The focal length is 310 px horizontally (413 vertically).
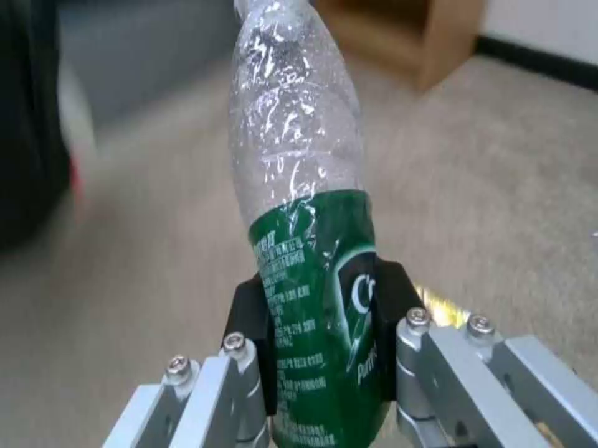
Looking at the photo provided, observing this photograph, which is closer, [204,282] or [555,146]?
[204,282]

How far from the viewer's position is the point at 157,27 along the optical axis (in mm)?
724

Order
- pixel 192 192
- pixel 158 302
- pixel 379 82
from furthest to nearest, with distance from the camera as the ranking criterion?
pixel 379 82
pixel 192 192
pixel 158 302

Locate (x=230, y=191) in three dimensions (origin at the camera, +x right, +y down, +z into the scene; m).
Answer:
(-0.139, -0.042, 0.619)

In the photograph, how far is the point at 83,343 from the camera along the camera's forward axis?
0.424 m

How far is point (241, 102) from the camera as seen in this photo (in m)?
0.111

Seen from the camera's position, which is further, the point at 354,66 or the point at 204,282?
the point at 354,66

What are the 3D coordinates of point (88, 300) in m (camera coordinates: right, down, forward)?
(-0.328, 0.095, 0.471)

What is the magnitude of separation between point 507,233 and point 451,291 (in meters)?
0.158

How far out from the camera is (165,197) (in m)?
0.620

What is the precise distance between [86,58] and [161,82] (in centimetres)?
17.0

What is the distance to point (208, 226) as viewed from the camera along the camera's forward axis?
0.562 meters

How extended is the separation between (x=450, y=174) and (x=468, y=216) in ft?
0.335

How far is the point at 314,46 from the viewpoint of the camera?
11.2 centimetres

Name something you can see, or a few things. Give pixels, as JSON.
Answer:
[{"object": "green label", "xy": [318, 292]}]

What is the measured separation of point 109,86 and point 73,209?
21.7 centimetres

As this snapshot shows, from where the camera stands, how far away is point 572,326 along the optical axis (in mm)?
404

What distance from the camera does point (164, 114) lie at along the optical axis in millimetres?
801
